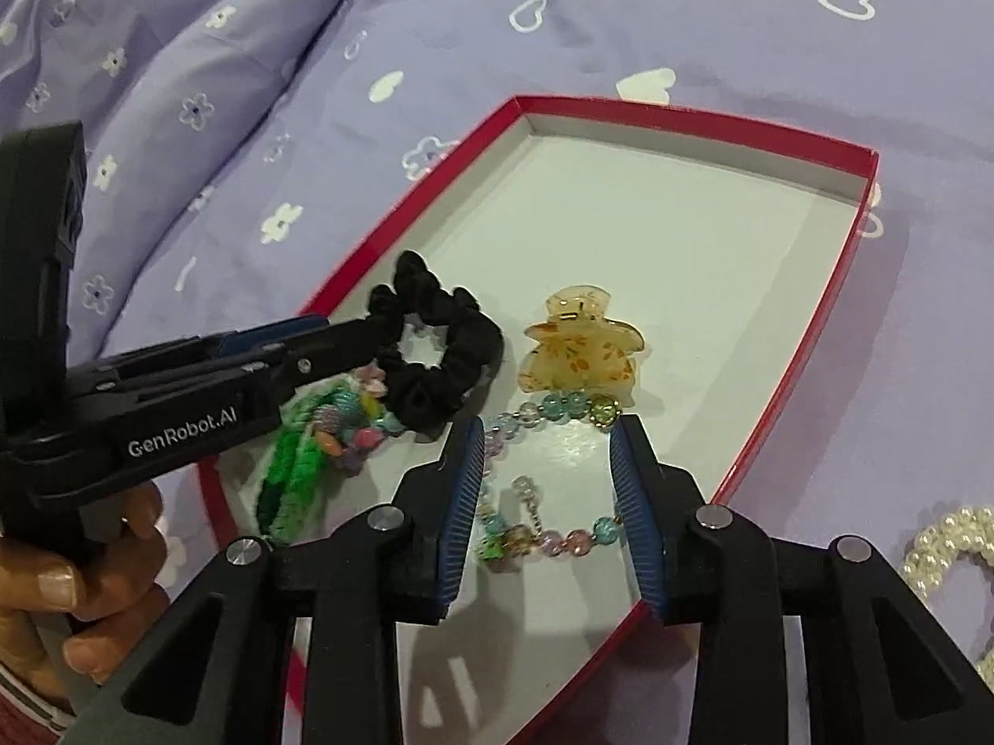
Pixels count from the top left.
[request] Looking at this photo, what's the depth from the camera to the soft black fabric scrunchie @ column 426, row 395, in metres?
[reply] 0.18 m
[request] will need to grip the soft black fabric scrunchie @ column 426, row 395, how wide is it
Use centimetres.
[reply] 5 cm
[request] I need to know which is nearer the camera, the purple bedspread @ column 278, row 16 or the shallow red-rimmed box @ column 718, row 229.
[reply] the shallow red-rimmed box
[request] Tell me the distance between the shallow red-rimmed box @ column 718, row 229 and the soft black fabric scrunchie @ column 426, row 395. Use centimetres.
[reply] 14 cm
